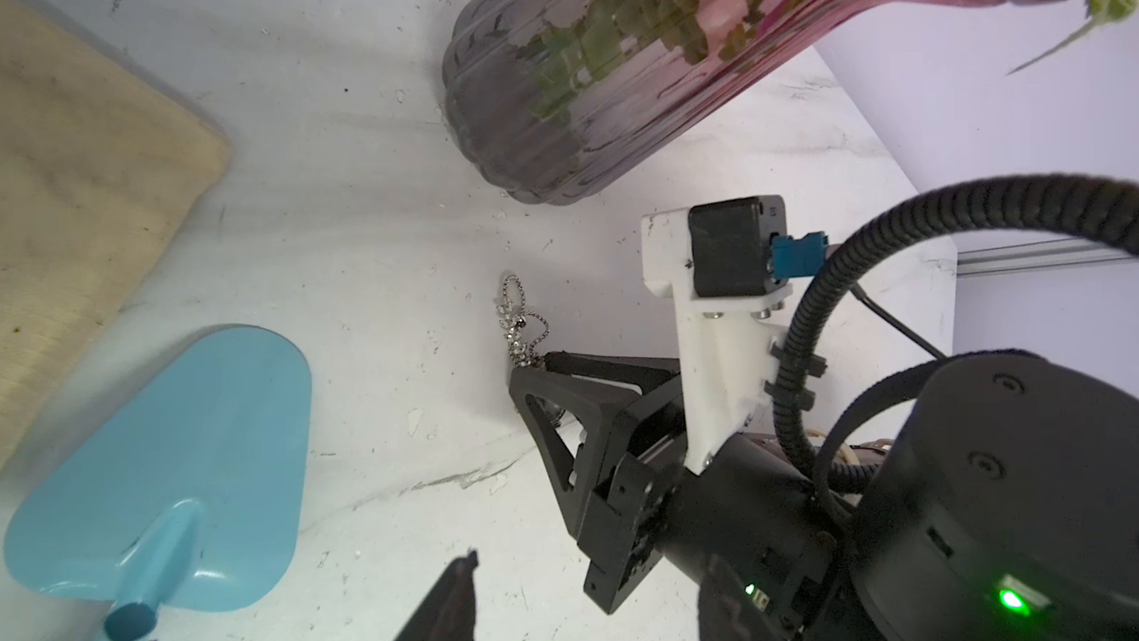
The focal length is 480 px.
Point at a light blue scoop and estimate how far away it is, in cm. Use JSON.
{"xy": [161, 519], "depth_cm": 14.9}
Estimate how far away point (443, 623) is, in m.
0.071
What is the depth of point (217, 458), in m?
0.164
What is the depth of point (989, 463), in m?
0.103
